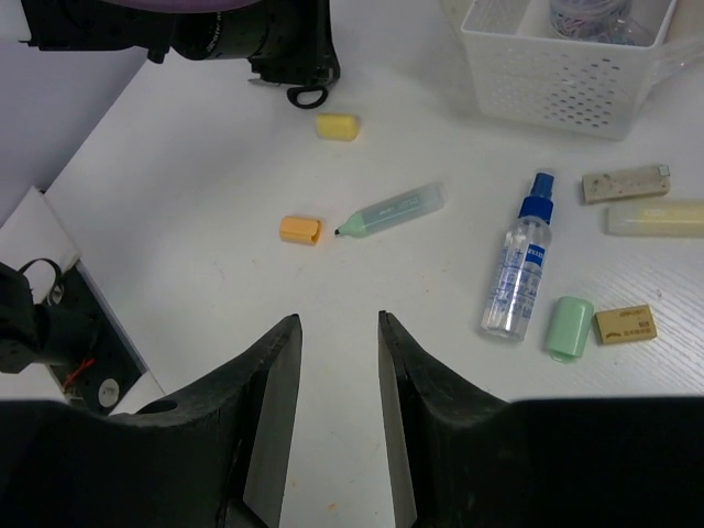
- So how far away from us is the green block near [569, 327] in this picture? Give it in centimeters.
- About 29.4 cm from the camera.
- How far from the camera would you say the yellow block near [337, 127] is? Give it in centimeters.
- 42.3 cm from the camera.
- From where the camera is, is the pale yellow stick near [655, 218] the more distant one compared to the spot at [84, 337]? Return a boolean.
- False
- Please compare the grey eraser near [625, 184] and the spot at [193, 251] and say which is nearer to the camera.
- The grey eraser near [625, 184], by the look of it.
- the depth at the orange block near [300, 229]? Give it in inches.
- The depth is 16.1 in.
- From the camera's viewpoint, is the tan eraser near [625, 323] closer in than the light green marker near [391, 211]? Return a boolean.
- True
